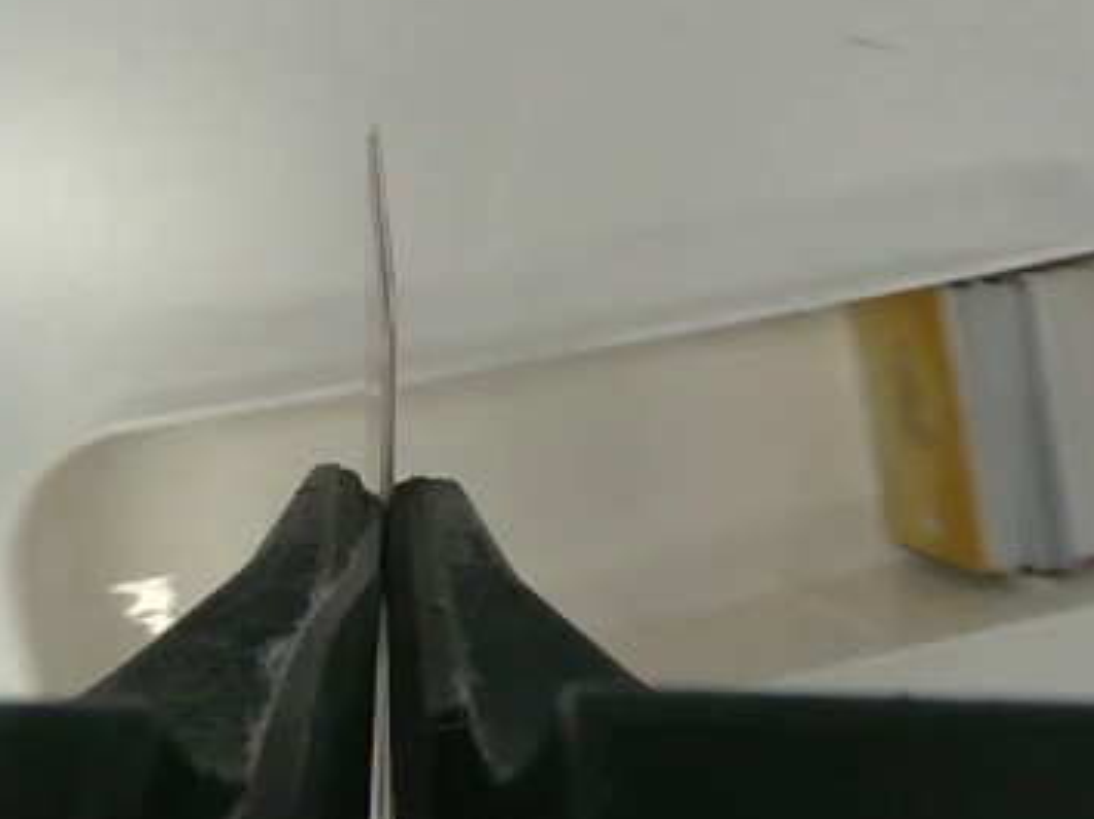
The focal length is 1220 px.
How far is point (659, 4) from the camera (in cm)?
38.7
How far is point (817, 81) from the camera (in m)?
0.396
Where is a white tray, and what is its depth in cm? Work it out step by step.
Pixel: (678, 486)
Endpoints: (804, 297), (878, 654)
Apparent span = √((878 - 804)² + (654 - 297)²) = 365 px
Physical span ≈ 11.6 cm
Distance = focal length · physical span / apparent span = 1220 · 11.6 / 365 = 38.8 cm
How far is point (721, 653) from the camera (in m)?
0.394
